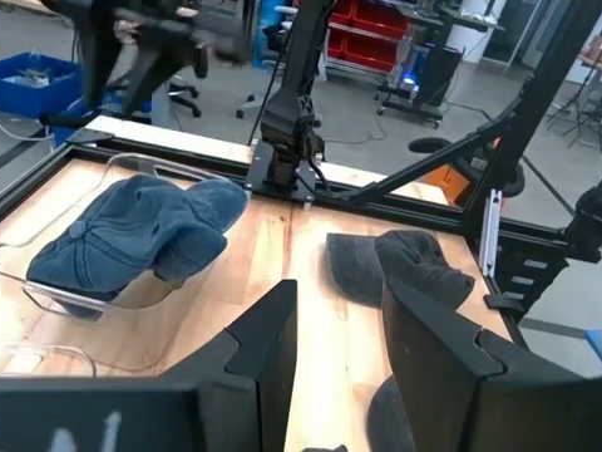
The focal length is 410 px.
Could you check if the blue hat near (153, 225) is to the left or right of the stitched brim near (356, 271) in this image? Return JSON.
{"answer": "left"}
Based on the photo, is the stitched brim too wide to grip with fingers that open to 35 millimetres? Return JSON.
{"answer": true}
